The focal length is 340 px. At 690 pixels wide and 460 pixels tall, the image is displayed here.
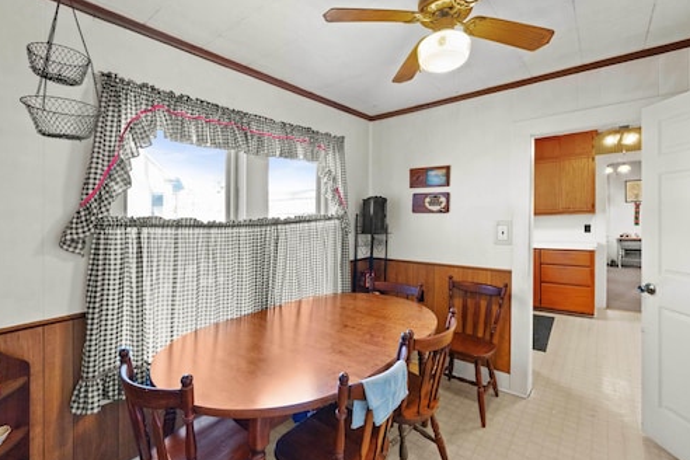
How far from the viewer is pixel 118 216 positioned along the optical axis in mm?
1792

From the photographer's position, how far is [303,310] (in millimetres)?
2411

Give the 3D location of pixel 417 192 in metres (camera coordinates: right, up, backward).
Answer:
(0.71, 0.38, -3.39)

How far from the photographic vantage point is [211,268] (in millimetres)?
2152

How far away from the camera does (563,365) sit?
3384 mm

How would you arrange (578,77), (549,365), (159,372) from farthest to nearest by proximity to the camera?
(549,365) > (578,77) > (159,372)

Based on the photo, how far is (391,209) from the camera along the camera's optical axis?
11.7 feet

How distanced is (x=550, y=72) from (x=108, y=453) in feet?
12.2

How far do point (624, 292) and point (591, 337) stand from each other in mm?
3011

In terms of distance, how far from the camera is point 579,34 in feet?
6.56

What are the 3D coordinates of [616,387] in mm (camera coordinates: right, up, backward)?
(2219, -1275, -2953)

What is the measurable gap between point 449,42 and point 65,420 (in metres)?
2.49

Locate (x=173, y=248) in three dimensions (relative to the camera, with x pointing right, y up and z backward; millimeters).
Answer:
(-993, -100, -1968)

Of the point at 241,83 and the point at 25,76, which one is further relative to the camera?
the point at 241,83

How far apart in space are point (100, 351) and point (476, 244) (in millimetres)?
2747

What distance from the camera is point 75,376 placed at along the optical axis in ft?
5.64

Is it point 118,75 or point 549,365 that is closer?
point 118,75

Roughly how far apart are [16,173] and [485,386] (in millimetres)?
3074

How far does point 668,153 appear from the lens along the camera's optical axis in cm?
209

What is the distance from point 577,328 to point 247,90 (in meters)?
4.65

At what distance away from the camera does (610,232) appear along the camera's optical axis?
8.50 m

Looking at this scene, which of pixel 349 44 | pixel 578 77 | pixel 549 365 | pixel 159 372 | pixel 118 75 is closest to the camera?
pixel 159 372

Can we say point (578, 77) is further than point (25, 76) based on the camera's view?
Yes
